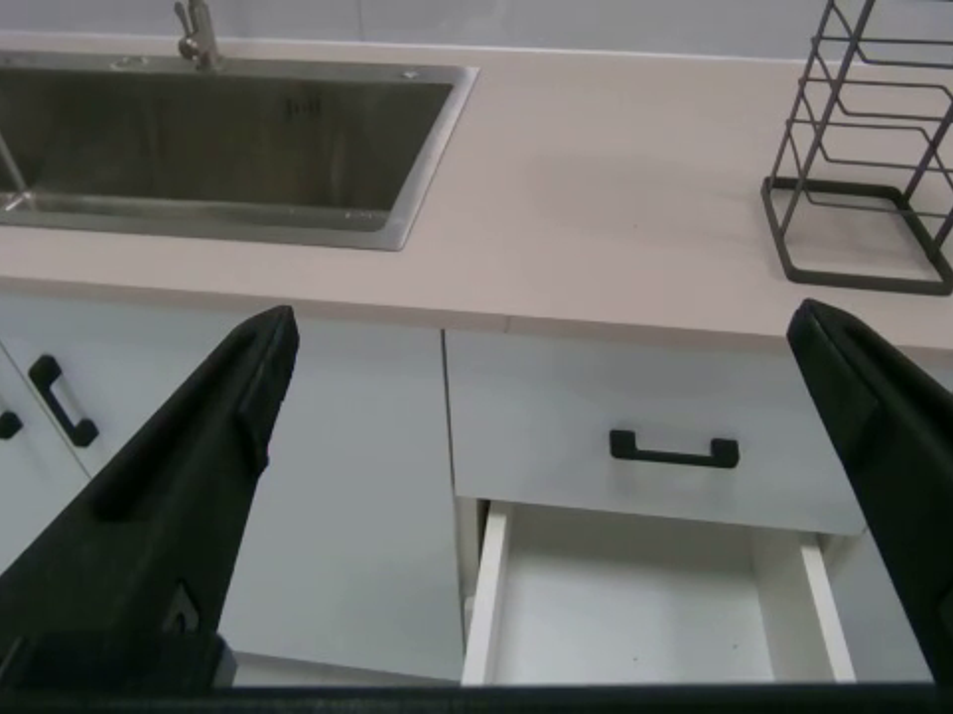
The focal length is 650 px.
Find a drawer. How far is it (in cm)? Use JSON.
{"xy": [626, 597], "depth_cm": 72.1}
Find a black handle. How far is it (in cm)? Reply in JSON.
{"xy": [42, 373], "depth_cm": 54.3}
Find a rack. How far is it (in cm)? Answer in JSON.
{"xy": [894, 197], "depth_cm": 56.3}
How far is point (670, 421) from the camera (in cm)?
51.5
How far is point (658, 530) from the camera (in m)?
0.777
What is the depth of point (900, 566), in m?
0.097
